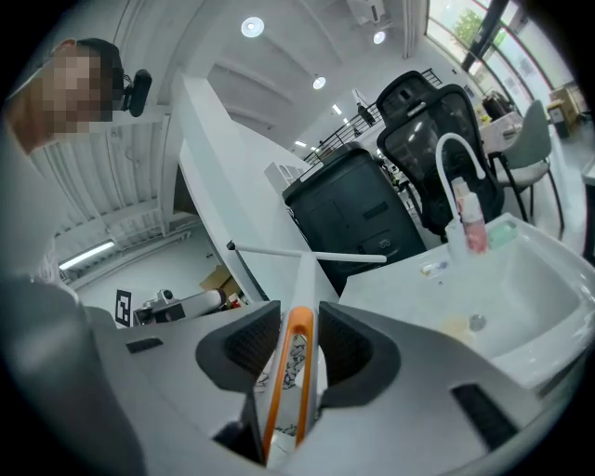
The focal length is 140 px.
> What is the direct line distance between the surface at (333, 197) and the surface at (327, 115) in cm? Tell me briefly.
~608.4 cm
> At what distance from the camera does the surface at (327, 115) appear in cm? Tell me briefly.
447.5 cm.
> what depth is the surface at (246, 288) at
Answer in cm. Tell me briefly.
Maybe 128.5 cm.
